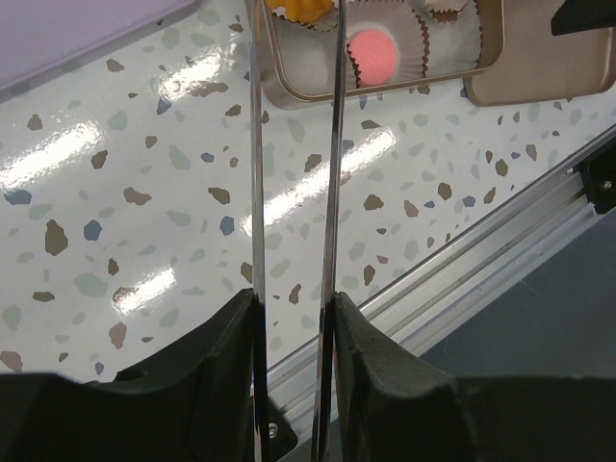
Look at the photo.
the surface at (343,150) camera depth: 0.327 metres
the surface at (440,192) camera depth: 0.367 metres
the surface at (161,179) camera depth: 0.288 metres
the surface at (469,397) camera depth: 0.032 metres
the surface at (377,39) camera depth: 0.309 metres
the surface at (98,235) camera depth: 0.283 metres
